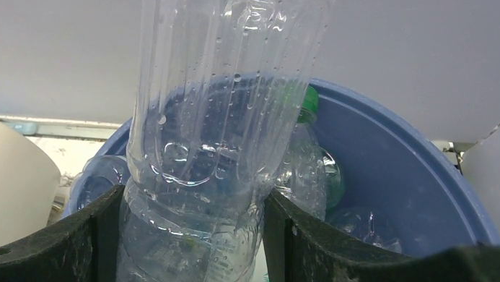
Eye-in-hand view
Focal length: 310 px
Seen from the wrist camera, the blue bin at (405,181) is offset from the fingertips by 14 centimetres right.
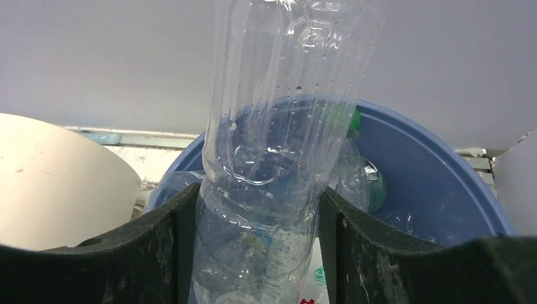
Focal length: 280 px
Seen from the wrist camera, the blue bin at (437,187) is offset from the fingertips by 13 centimetres right.
